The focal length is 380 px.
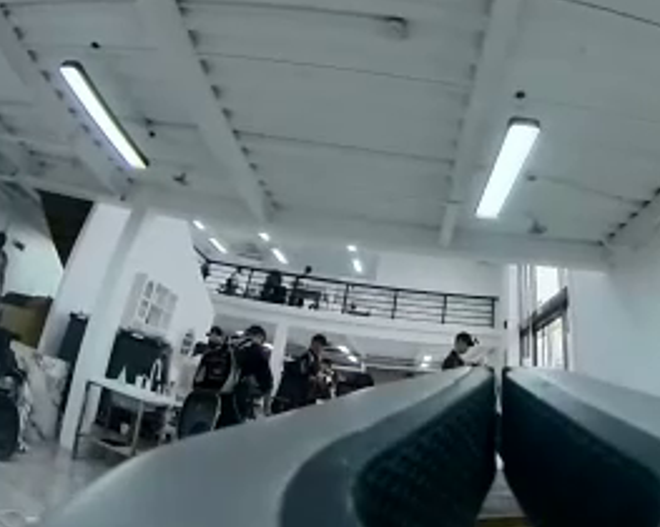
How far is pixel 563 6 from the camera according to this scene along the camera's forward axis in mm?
1298

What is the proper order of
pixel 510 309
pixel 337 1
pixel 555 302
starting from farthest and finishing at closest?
pixel 510 309
pixel 555 302
pixel 337 1

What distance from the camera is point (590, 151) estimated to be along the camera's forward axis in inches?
86.74

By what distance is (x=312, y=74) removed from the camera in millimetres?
2308

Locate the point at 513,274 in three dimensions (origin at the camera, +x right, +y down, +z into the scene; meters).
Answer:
(3.490, 0.333, 6.856)

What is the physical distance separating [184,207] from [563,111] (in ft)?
13.197

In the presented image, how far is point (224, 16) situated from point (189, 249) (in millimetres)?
5282

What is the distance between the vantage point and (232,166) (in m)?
3.360

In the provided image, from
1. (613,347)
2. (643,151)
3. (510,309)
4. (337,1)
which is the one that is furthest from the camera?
(510,309)

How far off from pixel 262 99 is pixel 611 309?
400.4 centimetres

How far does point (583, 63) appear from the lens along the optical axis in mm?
1555

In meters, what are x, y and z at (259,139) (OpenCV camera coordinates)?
(-0.615, -0.988, 3.159)

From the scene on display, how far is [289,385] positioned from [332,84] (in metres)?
3.288

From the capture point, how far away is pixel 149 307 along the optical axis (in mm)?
5923

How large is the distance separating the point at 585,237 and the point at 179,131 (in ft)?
13.711

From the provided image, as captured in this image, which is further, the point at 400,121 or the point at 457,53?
the point at 400,121

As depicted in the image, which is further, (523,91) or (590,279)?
(590,279)

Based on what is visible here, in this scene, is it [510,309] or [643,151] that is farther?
[510,309]

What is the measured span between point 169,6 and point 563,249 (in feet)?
13.397

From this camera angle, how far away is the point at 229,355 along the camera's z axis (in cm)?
328.0

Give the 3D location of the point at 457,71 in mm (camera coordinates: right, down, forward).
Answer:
(685, -1120, 1928)

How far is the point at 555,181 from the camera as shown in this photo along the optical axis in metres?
2.661

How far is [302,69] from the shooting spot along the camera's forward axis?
2291mm
